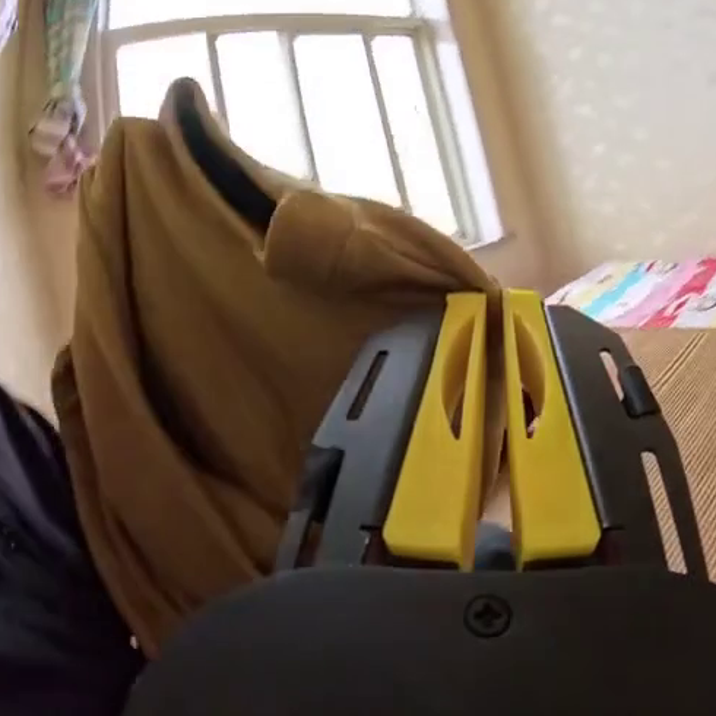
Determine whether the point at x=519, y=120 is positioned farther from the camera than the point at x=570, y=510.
Yes
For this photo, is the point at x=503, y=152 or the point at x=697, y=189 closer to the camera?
The point at x=697, y=189
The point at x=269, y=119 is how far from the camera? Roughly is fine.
Around 1.6 m
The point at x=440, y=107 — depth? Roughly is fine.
Around 1.9 m
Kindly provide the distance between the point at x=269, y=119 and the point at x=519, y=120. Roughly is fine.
Around 1.3 m
